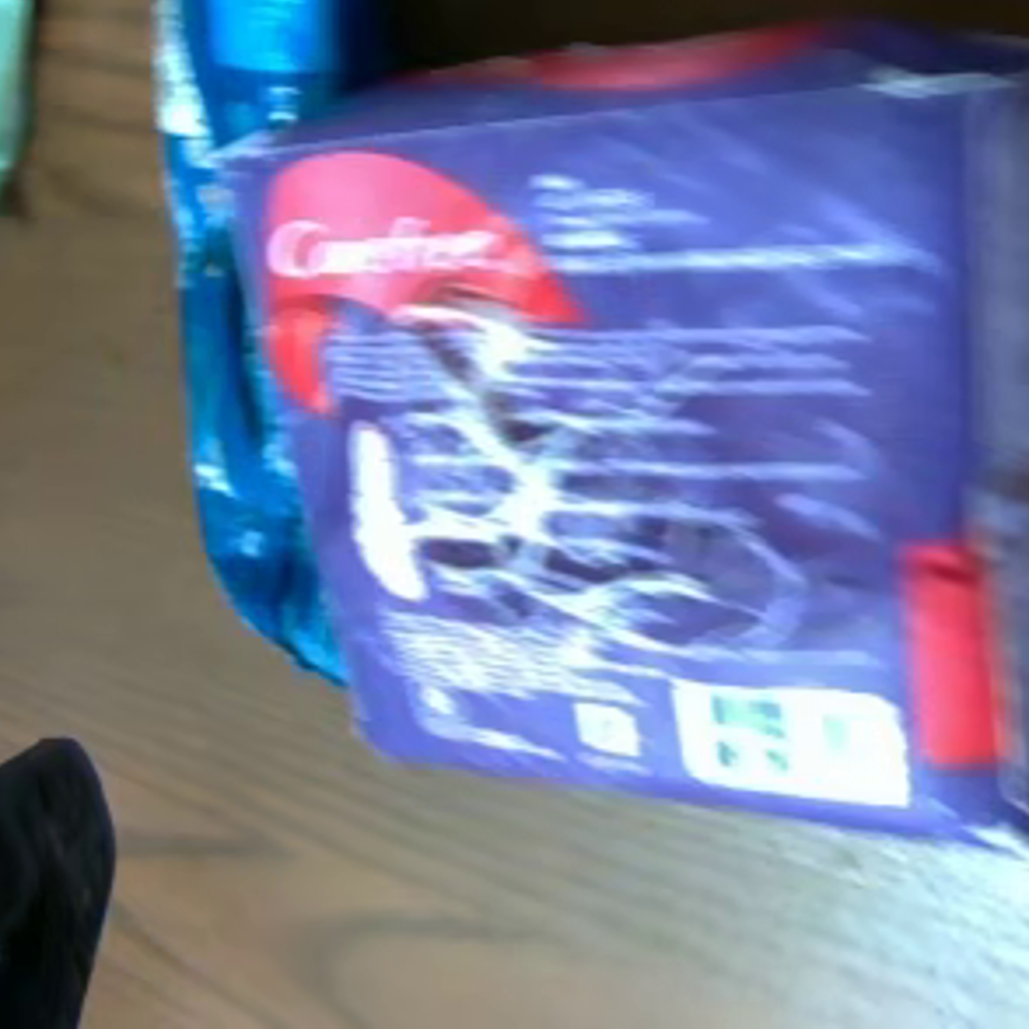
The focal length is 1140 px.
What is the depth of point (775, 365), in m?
0.154
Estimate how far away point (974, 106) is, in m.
0.139
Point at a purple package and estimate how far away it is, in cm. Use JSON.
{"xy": [673, 292], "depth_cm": 15.6}
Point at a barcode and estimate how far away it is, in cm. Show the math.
Position in the image: (806, 743)
Edges: (681, 739), (905, 749)
Size in pixels = √((905 − 681)² + (749 − 739)²) = 224 px
Actual size ≈ 3.5 cm
Distance = focal length × actual size ÷ size in pixels = 1140 × 3.5 ÷ 224 = 17.8 cm
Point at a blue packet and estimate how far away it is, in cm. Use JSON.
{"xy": [260, 12], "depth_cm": 19.8}
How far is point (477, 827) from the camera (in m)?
0.287
